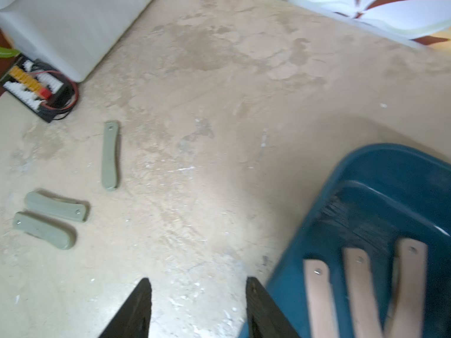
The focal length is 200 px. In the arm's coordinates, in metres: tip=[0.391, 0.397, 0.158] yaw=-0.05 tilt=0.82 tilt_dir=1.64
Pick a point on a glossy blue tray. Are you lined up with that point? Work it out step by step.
Glossy blue tray: pixel (392, 193)
Going straight down, the gripper lands at: (214, 269)
Gap right in the picture ≈ 0.190 m
Gap up in the picture ≈ 0.073 m
Picture right, in the arm's axes = (cos(yaw), sin(yaw)) = (cos(-0.05), sin(-0.05)) = (0.999, -0.050)
Picture up, in the arm's axes = (-sin(yaw), cos(yaw)) = (0.050, 0.999)
Move = gap right · picture right + gap up · picture up = 0.190 · (0.999, -0.050) + 0.073 · (0.050, 0.999) = (0.193, 0.063) m
Target = tip + move = (0.391, 0.397) + (0.193, 0.063) = (0.584, 0.460) m
Length of the move = √(0.193² + 0.063²) = 0.203 m
Lined up (within 0.02 m)? 0.203 ≥ 0.02, so no
